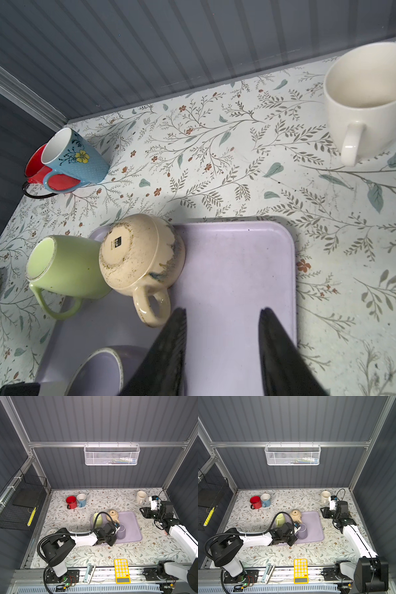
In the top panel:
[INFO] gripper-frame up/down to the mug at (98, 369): down by 16.5 centimetres
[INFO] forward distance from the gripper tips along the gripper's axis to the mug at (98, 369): 6.6 centimetres
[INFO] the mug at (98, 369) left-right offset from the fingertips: left by 12.5 centimetres
